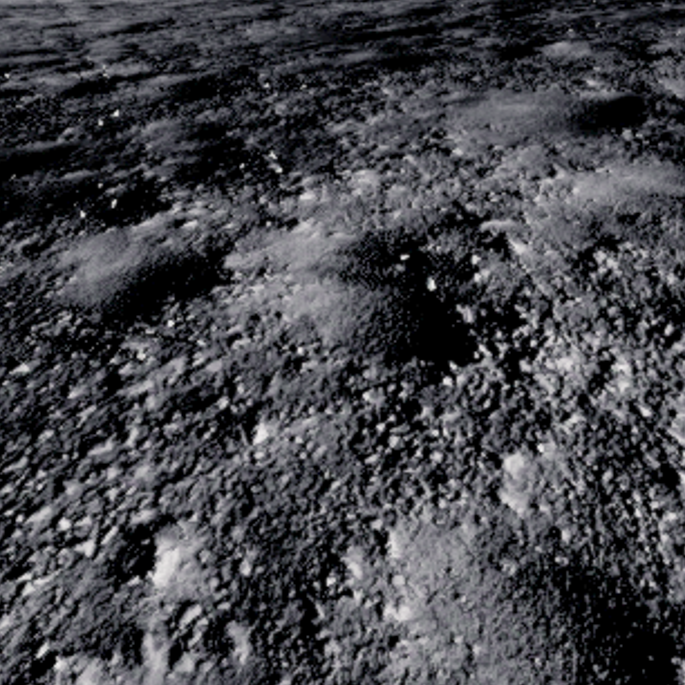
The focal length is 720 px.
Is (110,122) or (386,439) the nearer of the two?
(386,439)

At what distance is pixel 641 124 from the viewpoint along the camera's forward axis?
5388 mm

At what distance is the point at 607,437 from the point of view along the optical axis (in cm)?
236

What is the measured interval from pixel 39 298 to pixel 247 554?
61.3 inches

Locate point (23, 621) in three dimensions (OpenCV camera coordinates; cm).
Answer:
(-74, 65, 152)

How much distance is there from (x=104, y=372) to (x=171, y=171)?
2.06 m

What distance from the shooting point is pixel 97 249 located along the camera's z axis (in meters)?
3.14

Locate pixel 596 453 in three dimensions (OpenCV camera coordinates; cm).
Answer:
(72, 33, 229)

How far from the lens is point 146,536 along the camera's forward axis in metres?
1.78

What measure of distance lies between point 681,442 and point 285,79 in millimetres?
5156

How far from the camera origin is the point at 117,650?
150 cm

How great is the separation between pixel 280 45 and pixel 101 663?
797 centimetres

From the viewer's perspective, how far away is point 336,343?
2.64 metres

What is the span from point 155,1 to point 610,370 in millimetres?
12032

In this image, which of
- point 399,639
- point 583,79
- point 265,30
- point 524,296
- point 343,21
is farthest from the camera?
point 343,21

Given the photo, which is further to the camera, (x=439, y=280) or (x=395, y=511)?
(x=439, y=280)

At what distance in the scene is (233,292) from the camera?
289 cm

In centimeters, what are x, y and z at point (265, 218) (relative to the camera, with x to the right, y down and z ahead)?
(-40, -60, 352)

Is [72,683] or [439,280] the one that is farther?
[439,280]

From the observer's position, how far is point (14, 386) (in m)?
2.25

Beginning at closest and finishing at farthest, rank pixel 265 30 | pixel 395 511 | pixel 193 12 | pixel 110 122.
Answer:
pixel 395 511, pixel 110 122, pixel 265 30, pixel 193 12

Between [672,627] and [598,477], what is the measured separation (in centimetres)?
49

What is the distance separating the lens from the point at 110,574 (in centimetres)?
167
